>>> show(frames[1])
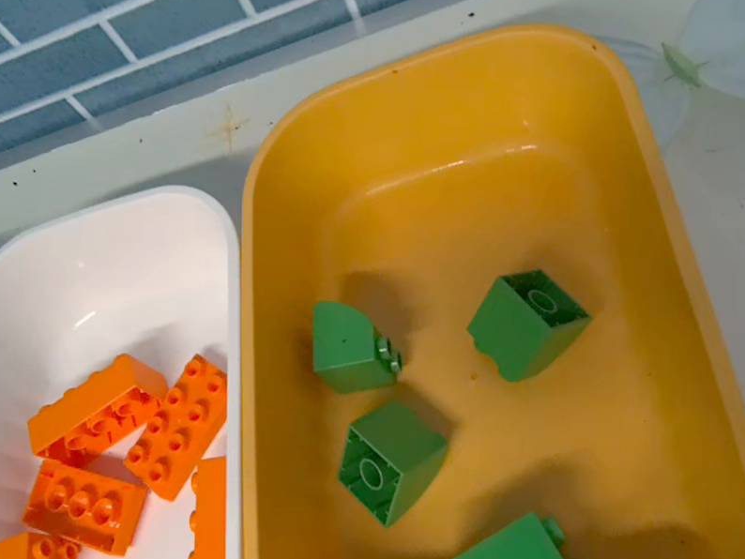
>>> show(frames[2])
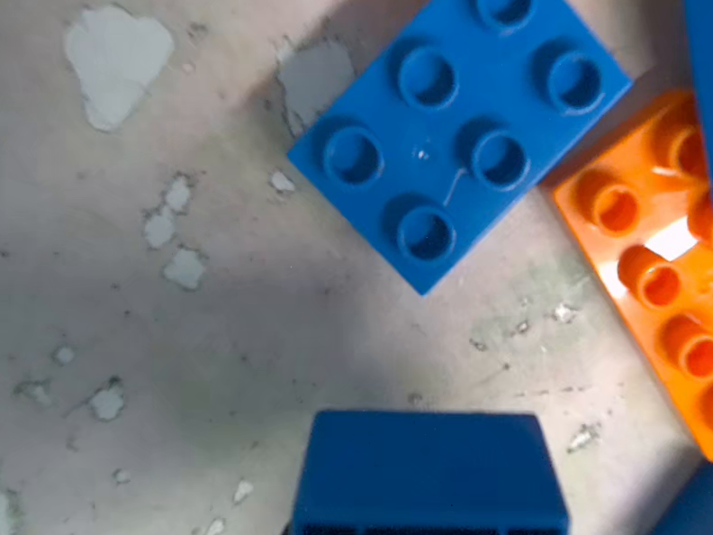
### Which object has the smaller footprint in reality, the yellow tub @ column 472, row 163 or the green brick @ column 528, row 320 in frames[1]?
green brick

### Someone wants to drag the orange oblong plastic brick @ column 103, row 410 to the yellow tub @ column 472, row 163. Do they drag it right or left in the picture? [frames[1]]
right

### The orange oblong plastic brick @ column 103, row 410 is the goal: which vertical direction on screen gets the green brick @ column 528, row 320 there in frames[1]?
down

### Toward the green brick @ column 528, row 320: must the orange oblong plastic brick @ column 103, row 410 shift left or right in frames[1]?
right

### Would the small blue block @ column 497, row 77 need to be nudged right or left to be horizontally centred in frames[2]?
left

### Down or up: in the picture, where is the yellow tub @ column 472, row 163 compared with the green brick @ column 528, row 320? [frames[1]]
up

